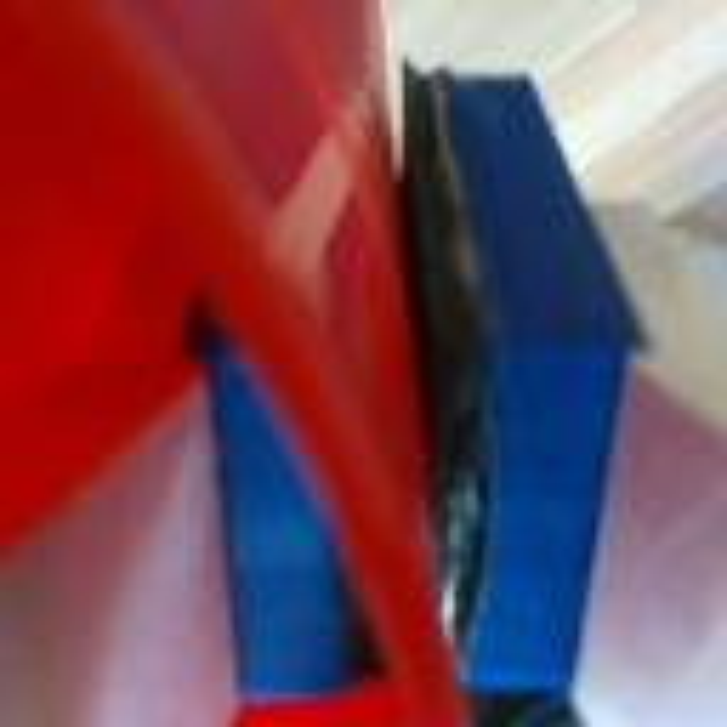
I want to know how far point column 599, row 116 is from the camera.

47.2 centimetres

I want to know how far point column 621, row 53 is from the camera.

44.7 centimetres

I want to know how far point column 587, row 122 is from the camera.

47.3 centimetres

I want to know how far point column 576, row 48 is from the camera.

43.9 centimetres

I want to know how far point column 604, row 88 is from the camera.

46.0 centimetres

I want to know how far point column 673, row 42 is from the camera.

44.8 centimetres

